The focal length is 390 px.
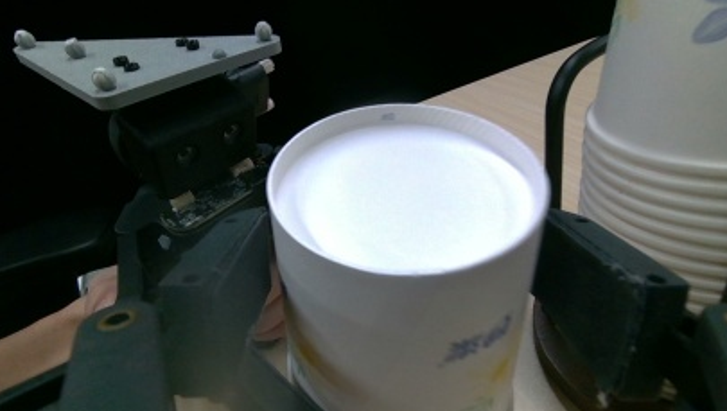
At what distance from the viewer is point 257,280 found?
82mm

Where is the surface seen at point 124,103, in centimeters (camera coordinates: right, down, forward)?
(-7.1, -3.0, 11.6)

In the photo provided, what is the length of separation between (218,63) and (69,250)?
0.281 meters

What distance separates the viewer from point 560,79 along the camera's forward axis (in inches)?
5.35

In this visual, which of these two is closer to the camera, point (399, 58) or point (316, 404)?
point (316, 404)

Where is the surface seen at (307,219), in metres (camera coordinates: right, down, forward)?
(-0.011, 0.003, 0.078)

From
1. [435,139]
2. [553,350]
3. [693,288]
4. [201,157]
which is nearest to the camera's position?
[435,139]

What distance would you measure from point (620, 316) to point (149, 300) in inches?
4.88

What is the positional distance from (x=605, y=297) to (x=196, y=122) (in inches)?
5.04

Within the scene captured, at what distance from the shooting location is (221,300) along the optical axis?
2.59 inches

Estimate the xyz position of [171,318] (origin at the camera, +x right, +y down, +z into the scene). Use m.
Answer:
(-0.031, 0.018, 0.063)

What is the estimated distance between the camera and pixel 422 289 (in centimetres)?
6.7

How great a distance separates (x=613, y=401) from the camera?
0.483 ft

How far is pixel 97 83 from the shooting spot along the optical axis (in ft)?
0.371

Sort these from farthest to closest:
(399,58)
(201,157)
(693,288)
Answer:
1. (399,58)
2. (201,157)
3. (693,288)

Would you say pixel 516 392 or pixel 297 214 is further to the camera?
pixel 516 392

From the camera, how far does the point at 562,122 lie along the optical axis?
140 millimetres

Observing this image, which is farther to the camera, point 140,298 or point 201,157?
point 201,157

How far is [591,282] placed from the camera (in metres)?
0.074

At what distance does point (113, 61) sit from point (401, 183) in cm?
10.6

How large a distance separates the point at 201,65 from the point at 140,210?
0.204ft

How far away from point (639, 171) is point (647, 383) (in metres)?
0.067

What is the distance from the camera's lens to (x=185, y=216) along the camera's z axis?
145 mm
